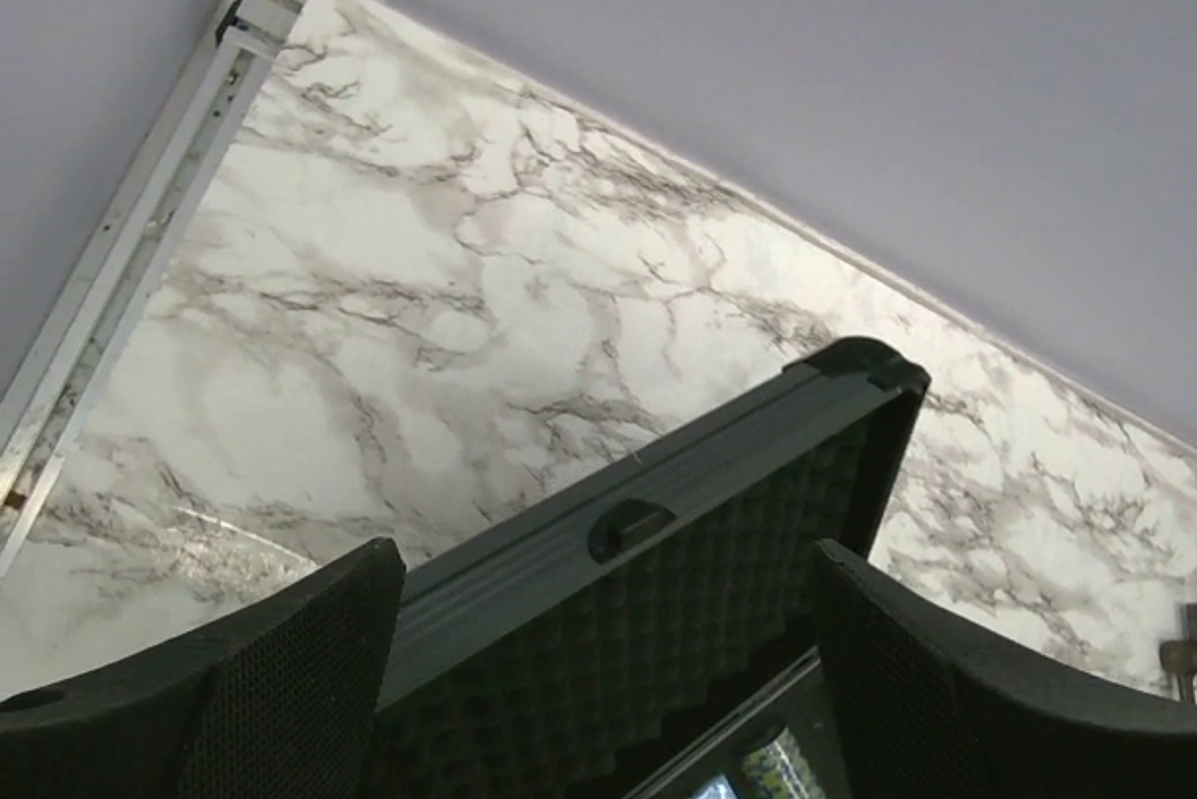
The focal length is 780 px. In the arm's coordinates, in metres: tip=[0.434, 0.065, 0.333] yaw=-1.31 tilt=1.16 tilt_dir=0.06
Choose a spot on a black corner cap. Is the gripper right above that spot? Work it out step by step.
Black corner cap: at (852, 356)
Going straight down, the gripper lands at: (466, 594)
Gap right in the picture ≈ 0.164 m
Gap up in the picture ≈ 0.108 m
Picture right, in the arm's axes = (cos(yaw), sin(yaw)) = (cos(-1.31), sin(-1.31)) = (0.258, -0.966)
Picture up, in the arm's axes = (-sin(yaw), cos(yaw)) = (0.966, 0.258)
Move = gap right · picture right + gap up · picture up = 0.164 · (0.258, -0.966) + 0.108 · (0.966, 0.258) = (0.147, -0.131) m
New position = tip + move = (0.434, 0.065) + (0.147, -0.131) = (0.581, -0.066) m
Length of the move = √(0.147² + (-0.131)²) = 0.197 m
Lined up (within 0.02 m)? 0.197 ≥ 0.02, so no
